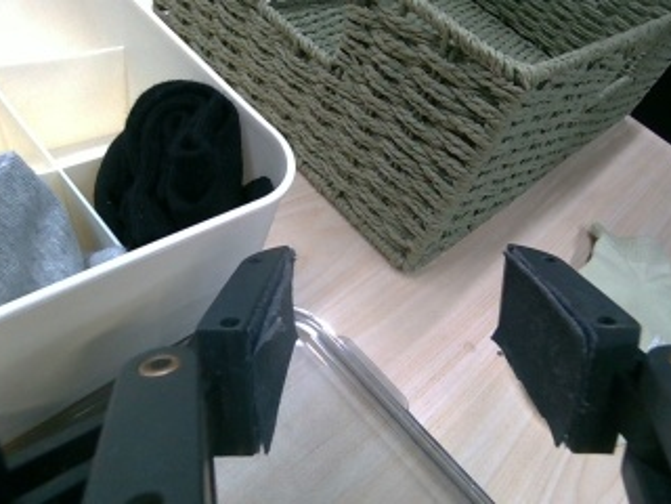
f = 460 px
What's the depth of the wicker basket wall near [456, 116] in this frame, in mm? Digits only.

181

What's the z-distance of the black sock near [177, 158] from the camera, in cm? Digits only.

14.2

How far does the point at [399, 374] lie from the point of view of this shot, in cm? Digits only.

20.6

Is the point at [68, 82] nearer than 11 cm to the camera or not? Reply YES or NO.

NO.

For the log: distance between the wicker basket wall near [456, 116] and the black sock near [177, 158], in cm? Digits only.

10.8

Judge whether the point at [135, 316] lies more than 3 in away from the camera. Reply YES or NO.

YES.

